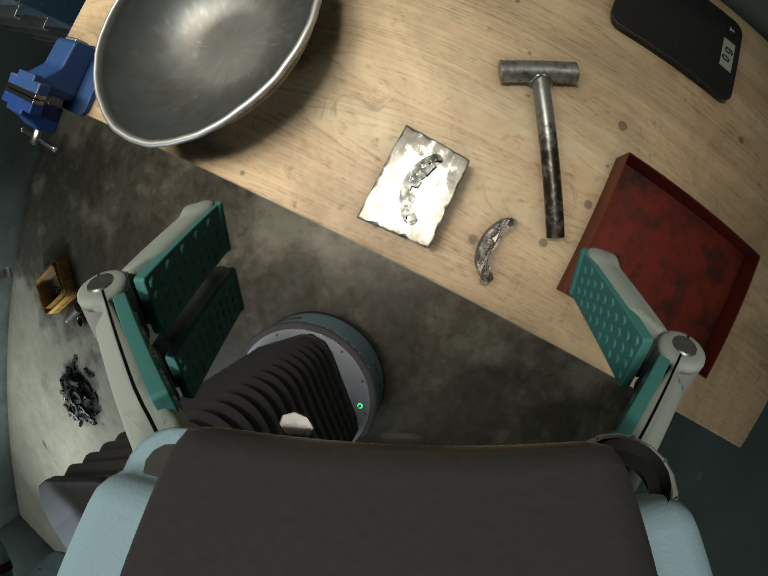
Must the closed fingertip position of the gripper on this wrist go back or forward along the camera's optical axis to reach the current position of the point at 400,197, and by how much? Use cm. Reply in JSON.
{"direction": "forward", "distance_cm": 29.0}

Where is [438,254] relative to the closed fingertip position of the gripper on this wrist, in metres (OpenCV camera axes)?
(0.060, -0.032, 0.349)

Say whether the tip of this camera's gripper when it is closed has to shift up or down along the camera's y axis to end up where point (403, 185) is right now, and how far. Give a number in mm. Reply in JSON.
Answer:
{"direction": "up", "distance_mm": 102}

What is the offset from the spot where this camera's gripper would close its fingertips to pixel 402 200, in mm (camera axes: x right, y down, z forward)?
(13, -86, 290)

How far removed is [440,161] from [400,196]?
0.193ft

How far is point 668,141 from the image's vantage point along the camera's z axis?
1.366ft

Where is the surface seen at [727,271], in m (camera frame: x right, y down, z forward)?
(0.494, -0.024, 0.421)

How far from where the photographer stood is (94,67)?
0.39 metres

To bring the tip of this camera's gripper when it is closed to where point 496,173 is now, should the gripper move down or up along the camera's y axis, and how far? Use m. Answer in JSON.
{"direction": "up", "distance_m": 0.131}

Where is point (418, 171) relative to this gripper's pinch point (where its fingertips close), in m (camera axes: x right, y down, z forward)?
(0.030, -0.117, 0.283)

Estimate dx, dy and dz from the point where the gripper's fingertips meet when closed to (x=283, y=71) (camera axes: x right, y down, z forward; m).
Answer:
(-0.112, -0.217, 0.231)

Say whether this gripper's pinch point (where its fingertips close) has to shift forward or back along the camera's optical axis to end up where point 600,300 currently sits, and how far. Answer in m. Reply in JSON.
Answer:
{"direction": "back", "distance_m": 0.023}

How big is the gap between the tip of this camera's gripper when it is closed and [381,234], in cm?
36.0

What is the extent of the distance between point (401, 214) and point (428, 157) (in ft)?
0.23

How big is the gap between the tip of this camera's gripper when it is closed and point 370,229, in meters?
0.36

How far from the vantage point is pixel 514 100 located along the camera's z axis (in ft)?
1.45

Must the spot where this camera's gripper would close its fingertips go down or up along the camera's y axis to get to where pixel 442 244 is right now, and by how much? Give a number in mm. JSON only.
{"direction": "up", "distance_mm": 44}

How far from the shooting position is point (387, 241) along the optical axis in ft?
1.60

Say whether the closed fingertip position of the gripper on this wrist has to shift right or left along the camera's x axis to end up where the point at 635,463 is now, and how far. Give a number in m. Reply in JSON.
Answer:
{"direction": "right", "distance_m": 0.028}

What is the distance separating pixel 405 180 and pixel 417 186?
0.048 ft
